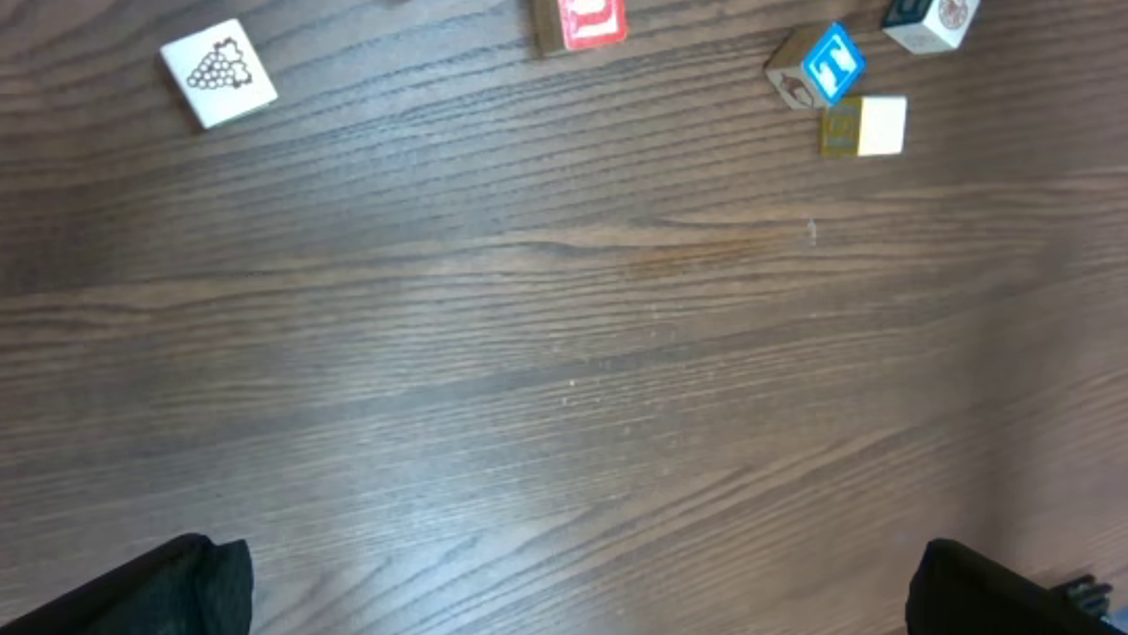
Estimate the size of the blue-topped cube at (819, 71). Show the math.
Real size: about 4.3 cm
Edges: (791, 34), (840, 98)
Size in the image = sqrt((840 - 791)^2 + (98 - 34)^2) = 81 px
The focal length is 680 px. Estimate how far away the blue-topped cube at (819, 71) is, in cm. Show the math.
Depth = focal length * real size / size in the image = 680 * 4.3 / 81 = 36.1 cm
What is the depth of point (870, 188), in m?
0.408
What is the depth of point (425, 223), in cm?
32.0
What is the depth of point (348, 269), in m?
0.313
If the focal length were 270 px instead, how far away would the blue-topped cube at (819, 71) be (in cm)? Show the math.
Depth = focal length * real size / size in the image = 270 * 4.3 / 81 = 14.3 cm
